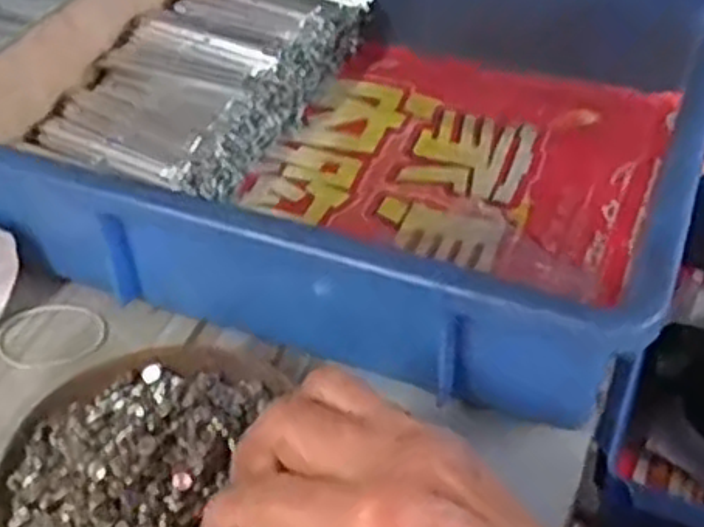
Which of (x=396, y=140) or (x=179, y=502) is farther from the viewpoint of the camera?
(x=396, y=140)

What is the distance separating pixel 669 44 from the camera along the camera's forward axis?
0.509m

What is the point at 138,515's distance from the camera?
324mm

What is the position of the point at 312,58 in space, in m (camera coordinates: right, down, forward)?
(-0.023, -0.117, 0.540)

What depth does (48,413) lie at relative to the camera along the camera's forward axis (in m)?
0.364

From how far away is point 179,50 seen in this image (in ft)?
1.685

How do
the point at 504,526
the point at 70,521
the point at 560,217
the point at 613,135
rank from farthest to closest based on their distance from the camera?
the point at 613,135
the point at 560,217
the point at 70,521
the point at 504,526

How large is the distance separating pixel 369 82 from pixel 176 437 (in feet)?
0.957

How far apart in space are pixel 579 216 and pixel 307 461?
0.755 ft

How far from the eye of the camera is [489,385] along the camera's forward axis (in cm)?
36.7

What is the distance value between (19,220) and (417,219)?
186 mm

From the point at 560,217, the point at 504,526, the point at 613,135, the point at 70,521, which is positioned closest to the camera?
the point at 504,526

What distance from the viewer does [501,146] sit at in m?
0.513

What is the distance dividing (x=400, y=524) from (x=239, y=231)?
0.137 metres

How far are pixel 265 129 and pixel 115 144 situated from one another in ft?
0.278

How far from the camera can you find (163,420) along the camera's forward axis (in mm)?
345

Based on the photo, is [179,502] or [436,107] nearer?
[179,502]

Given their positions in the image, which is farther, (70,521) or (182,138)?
(182,138)

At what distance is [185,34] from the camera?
524mm

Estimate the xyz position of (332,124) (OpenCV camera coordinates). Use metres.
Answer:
(-0.011, -0.078, 0.534)

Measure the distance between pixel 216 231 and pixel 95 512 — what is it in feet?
0.367

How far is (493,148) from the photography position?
0.513 meters

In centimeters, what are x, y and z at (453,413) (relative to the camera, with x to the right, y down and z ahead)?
(4.1, 6.1, 38.3)
